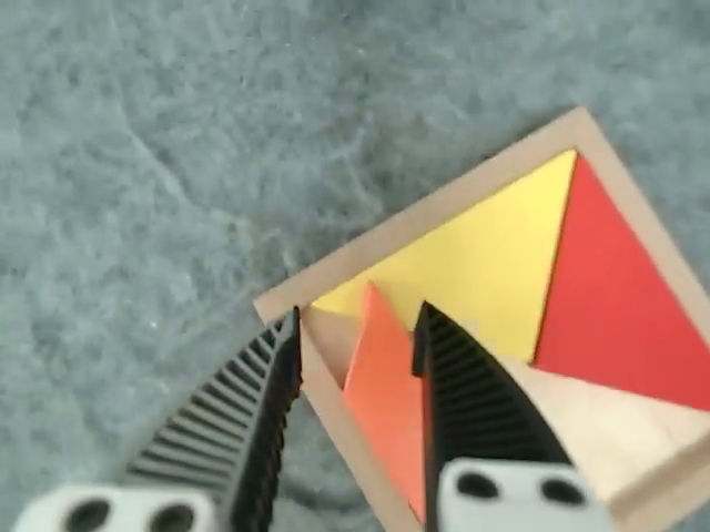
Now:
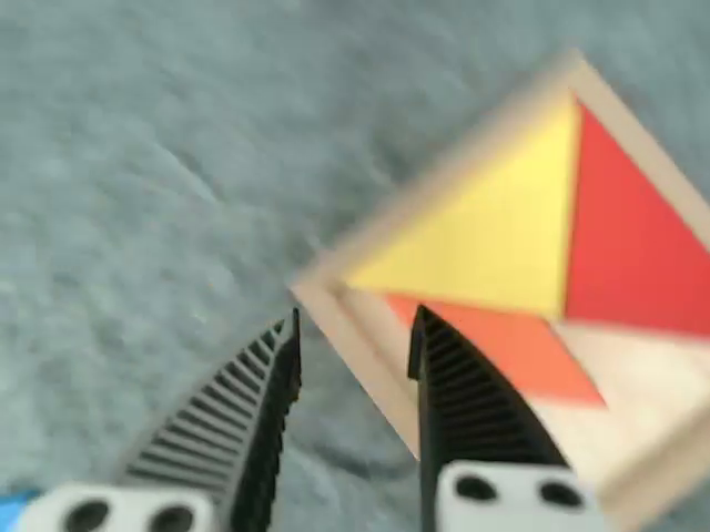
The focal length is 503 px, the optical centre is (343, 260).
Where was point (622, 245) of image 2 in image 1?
[599, 297]
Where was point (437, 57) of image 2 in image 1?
[436, 85]
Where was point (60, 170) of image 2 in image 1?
[17, 146]
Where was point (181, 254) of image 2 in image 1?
[142, 254]
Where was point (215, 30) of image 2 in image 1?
[209, 22]
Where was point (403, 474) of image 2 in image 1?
[354, 514]
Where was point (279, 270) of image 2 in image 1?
[247, 284]
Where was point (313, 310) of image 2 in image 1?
hidden
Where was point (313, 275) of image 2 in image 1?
[284, 293]
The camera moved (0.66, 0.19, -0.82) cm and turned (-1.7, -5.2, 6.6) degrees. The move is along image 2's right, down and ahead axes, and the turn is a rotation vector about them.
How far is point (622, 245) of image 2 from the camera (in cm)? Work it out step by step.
Same point in image 1: (599, 297)
Lens distortion: small
Corrected for the turn = (599, 297) rotated by (1.7, 5.2, -6.6) degrees = (661, 250)
Disparity in x = 661 - 622 = 39 px
Pixels from centre = 661 - 343 = 318 px
Depth = (focal length · move right - pixels from centre · move ahead) / disparity = (503 · 0.66 - 318 · (-0.82)) / 39 = (331.98 - (-260.76)) / 39 = 592.74 / 39 = 15.2 cm
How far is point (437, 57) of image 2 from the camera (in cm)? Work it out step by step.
Same point in image 1: (436, 85)
Lens distortion: small
Corrected for the turn = (436, 85) rotated by (1.7, 5.2, -6.6) degrees = (463, 52)
Disparity in x = 463 - 437 = 26 px
Pixels from centre = 463 - 343 = 120 px
Depth = (focal length · move right - pixels from centre · move ahead) / disparity = (503 · 0.66 - 120 · (-0.82)) / 26 = (331.98 - (-98.4)) / 26 = 430.38 / 26 = 16.6 cm
